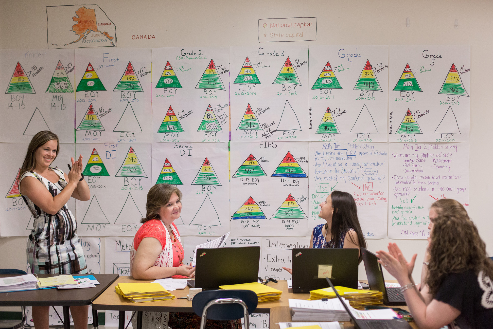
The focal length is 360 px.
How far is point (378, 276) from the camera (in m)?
2.18
